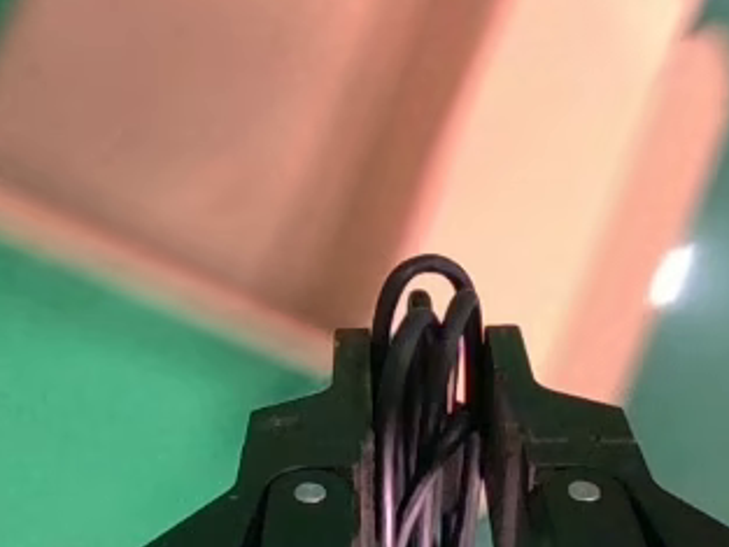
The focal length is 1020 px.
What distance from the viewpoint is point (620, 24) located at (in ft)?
1.713

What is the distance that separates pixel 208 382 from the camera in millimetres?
450

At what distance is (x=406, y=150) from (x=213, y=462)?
166 mm

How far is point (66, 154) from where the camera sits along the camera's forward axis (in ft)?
1.342

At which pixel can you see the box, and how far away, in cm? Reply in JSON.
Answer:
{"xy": [308, 68], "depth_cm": 46.1}

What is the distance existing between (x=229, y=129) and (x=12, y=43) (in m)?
0.094

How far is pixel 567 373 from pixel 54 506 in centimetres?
28.2

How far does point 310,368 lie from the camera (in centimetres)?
47.7

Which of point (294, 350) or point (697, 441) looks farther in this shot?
point (697, 441)

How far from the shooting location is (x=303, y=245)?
0.468 metres

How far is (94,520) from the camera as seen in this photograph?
16.85 inches

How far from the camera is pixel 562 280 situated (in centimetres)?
53.5

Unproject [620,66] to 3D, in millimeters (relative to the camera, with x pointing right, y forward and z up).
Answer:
(131, 530, 105)

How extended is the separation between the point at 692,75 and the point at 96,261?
1.205 ft

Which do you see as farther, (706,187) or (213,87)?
(706,187)

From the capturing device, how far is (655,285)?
0.588 metres

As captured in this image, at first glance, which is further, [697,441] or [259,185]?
[697,441]

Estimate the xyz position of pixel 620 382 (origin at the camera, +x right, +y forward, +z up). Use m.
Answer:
(0.147, 0.581, -0.063)
